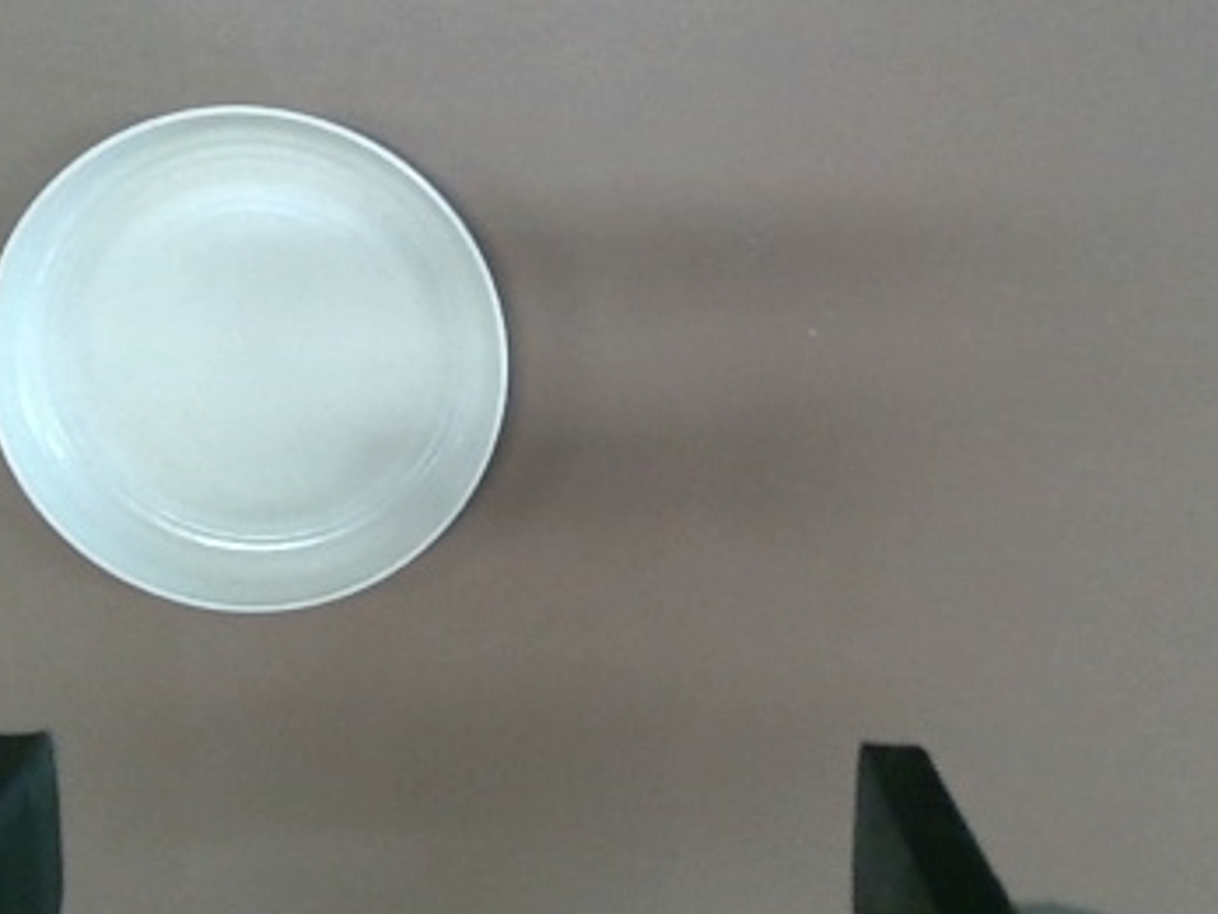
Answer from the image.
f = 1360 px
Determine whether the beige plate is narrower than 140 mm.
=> No.
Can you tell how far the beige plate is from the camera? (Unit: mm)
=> I'd say 535 mm.
